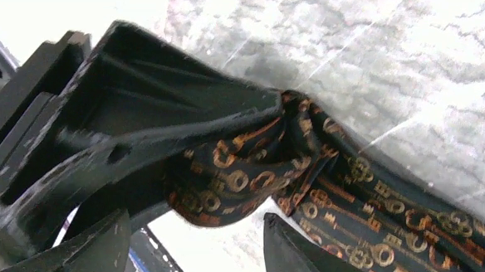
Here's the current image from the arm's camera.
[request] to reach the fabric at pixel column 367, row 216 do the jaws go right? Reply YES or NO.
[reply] YES
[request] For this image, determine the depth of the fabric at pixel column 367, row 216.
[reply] 16.0 cm
